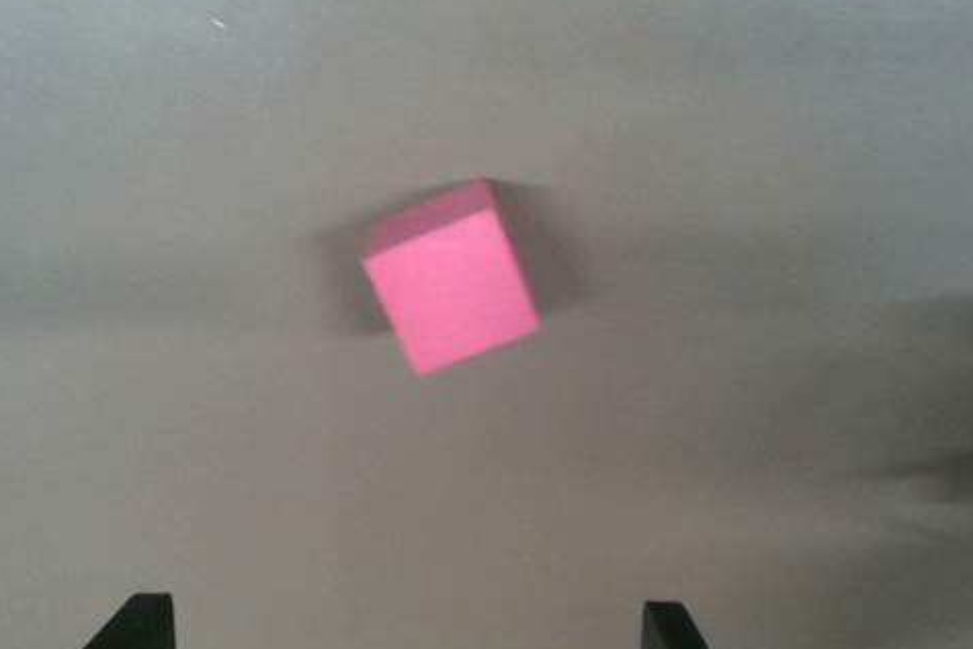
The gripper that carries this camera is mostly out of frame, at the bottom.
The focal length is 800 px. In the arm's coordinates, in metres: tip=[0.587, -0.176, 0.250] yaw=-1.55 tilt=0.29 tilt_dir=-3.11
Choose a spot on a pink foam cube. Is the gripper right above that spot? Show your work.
Pink foam cube: pixel (453, 277)
Spot straight below the gripper: (432, 320)
Offset right in the picture ≈ 0.009 m
Offset up in the picture ≈ 0.020 m
Picture right, in the arm's axes = (cos(yaw), sin(yaw)) = (cos(-1.55), sin(-1.55)) = (0.021, -1.000)
Picture up, in the arm's axes = (-sin(yaw), cos(yaw)) = (1.000, 0.021)
Move = offset right × picture right + offset up × picture up = 0.009 × (0.021, -1.000) + 0.020 × (1.000, 0.021) = (0.020, -0.009) m
New position = tip + move = (0.587, -0.176) + (0.020, -0.009) = (0.607, -0.185) m
Distance to move = √(0.020² + (-0.009)²) = 0.022 m
Lined up (within 0.02 m)? 0.022 ≥ 0.02, so no
